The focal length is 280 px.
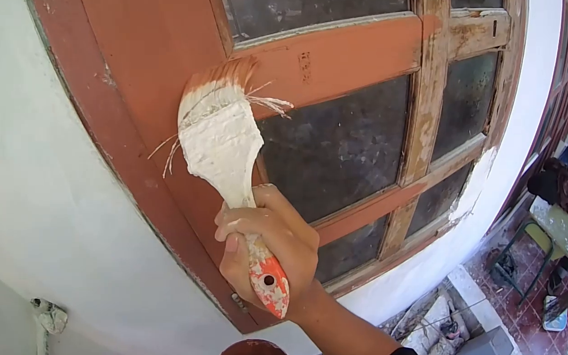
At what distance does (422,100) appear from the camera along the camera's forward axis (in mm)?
345

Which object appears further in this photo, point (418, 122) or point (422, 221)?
point (422, 221)

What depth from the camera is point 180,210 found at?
0.31 metres

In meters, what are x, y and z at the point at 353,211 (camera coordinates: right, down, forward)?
(0.112, 0.055, 0.439)

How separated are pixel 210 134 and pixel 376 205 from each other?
345 mm

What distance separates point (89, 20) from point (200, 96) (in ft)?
0.38

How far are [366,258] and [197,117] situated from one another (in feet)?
1.77

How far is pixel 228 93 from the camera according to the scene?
0.21 m

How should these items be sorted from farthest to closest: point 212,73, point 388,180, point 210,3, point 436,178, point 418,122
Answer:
point 436,178, point 388,180, point 418,122, point 212,73, point 210,3

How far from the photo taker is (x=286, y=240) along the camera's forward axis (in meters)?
0.19

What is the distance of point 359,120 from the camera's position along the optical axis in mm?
338

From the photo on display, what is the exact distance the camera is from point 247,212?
0.607 feet

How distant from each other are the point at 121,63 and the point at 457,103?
496 millimetres

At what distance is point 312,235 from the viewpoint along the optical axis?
8.71 inches

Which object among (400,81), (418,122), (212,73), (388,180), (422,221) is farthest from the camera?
(422,221)

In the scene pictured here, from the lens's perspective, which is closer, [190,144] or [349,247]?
[190,144]

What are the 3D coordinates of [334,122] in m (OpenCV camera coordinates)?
(0.061, -0.064, 0.324)

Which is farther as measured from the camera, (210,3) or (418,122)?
(418,122)

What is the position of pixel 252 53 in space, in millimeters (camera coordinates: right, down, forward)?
(-25, -107, 222)

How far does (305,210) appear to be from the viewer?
40.4 centimetres

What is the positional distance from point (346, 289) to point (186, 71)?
0.66 metres

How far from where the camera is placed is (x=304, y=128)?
315mm

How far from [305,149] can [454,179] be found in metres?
0.46
